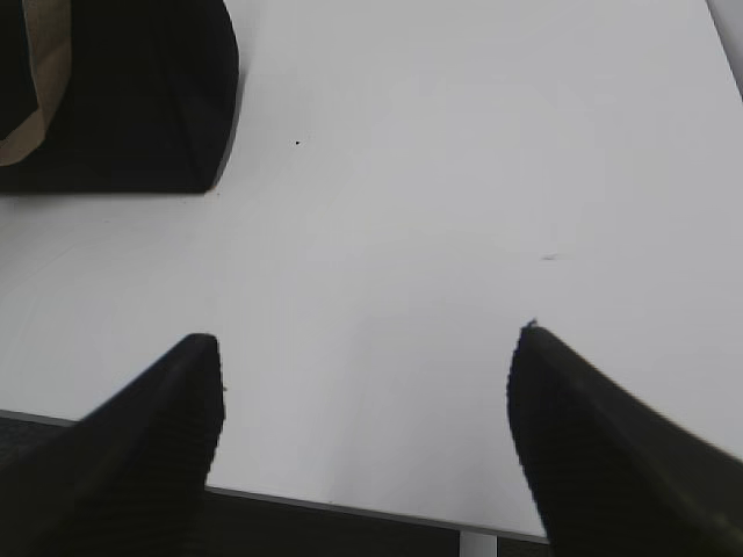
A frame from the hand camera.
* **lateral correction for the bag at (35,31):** Left
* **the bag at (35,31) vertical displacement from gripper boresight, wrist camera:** 6 cm up
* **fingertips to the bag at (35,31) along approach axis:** 25 cm
